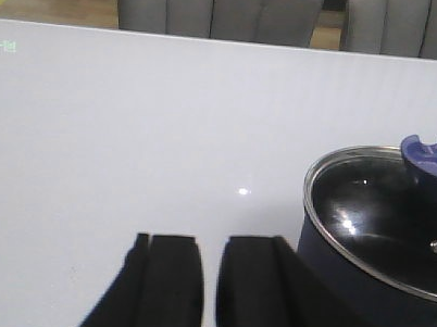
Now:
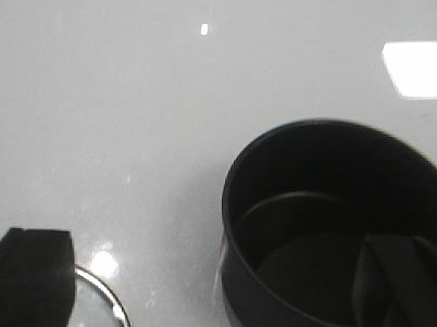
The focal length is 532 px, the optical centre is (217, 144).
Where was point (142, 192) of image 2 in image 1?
[216, 219]
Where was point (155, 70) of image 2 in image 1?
[229, 133]
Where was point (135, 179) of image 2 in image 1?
[209, 208]
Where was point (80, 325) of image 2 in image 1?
hidden
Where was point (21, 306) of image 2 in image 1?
on the gripper
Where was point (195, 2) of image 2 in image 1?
[264, 91]
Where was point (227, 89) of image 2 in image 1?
[294, 153]
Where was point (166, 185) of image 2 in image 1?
[238, 216]
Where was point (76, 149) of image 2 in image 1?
[156, 180]
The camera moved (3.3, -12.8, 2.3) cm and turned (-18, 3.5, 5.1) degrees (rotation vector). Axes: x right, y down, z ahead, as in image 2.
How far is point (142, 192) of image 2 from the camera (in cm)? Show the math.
Same point in image 1: (216, 219)
Lens distortion: small
Without the rotation = (216, 219) rotated by (18, -3.5, -5.1) degrees = (182, 52)
Disparity in y = 52 - 192 = -140 px
Pixels from centre = 52 - 144 = -92 px
Depth = (focal length * move down - pixels from centre * move ahead) / disparity = (532 * (-12.8) - (-92) * 2.3) / (-140) = (-6809.6 - (-211.6)) / (-140) = -6598 / (-140) = 47.1 cm
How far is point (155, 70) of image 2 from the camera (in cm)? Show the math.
Same point in image 1: (229, 133)
Lens distortion: small
Without the rotation = (229, 133) rotated by (18, -3.5, -5.1) degrees = (187, -41)
Disparity in y = -41 - 70 = -111 px
Pixels from centre = -41 - 144 = -185 px
Depth = (focal length * move down - pixels from centre * move ahead) / disparity = (532 * (-12.8) - (-185) * 2.3) / (-111) = (-6809.6 - (-425.5)) / (-111) = -6384.1 / (-111) = 57.5 cm
